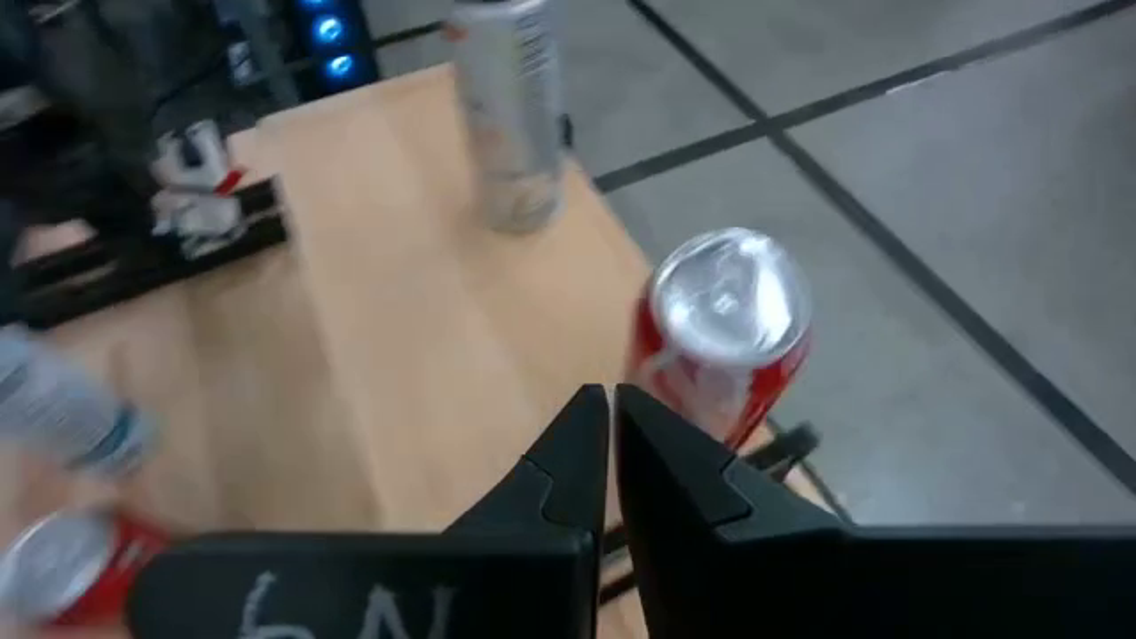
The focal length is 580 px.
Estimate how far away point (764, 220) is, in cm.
169.6
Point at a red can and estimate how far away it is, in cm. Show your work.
Location: (723, 309)
Endpoints: (652, 278), (794, 372)
Apparent span = √((794 − 652)² + (372 − 278)²) = 170 px
Actual span ≈ 5.7 cm
Depth = focal length × actual span / apparent span = 580 × 5.7 / 170 = 19.4 cm
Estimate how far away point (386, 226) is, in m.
0.381
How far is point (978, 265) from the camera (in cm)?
159.7
